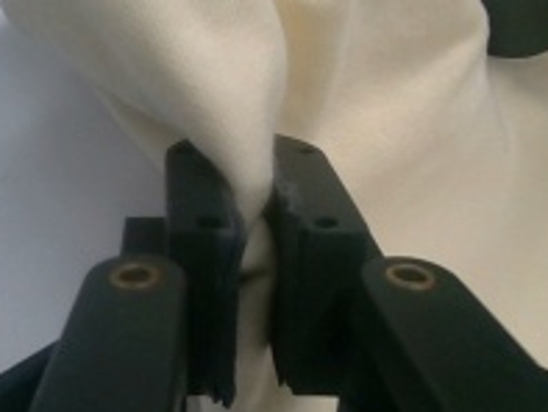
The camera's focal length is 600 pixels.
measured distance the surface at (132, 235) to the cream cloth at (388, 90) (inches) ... 2.8
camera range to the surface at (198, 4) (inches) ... 3.6
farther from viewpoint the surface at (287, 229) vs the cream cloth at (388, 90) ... cream cloth at (388, 90)
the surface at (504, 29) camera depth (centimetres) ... 15.8
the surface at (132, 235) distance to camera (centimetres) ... 9.1
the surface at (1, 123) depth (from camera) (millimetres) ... 129
